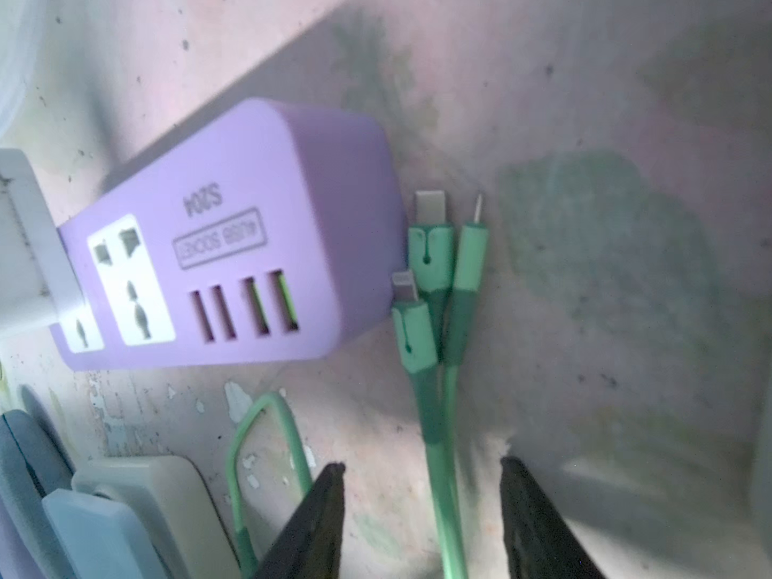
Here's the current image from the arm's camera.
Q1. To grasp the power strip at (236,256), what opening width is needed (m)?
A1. 0.051 metres.

